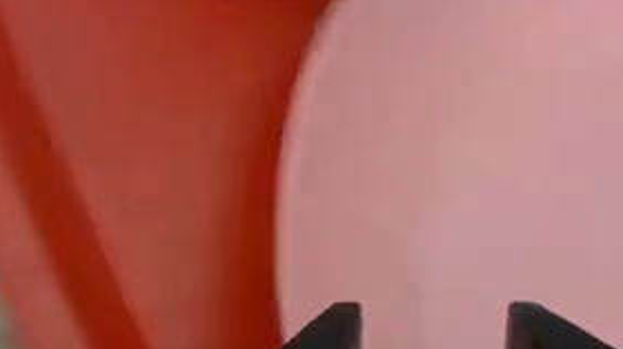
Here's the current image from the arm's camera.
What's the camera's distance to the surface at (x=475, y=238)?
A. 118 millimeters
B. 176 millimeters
B.
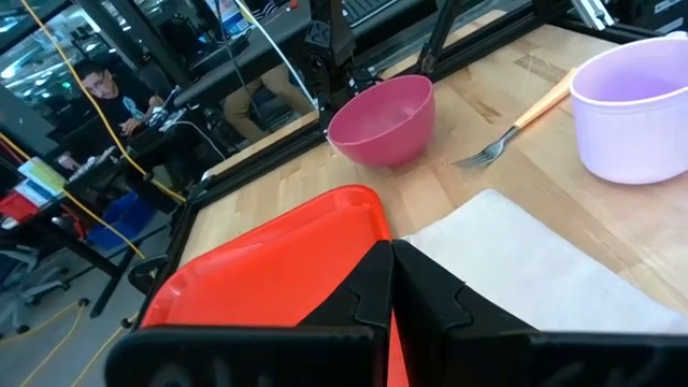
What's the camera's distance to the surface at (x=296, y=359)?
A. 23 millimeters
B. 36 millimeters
B.
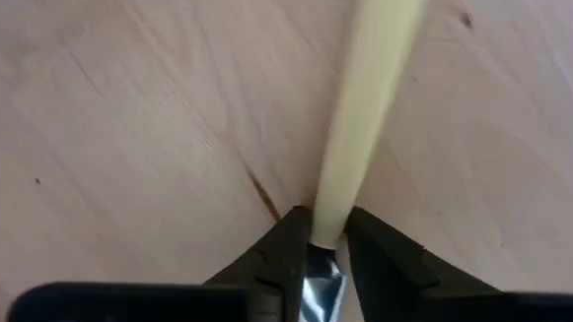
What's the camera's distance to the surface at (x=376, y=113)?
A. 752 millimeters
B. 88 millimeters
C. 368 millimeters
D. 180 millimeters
B.
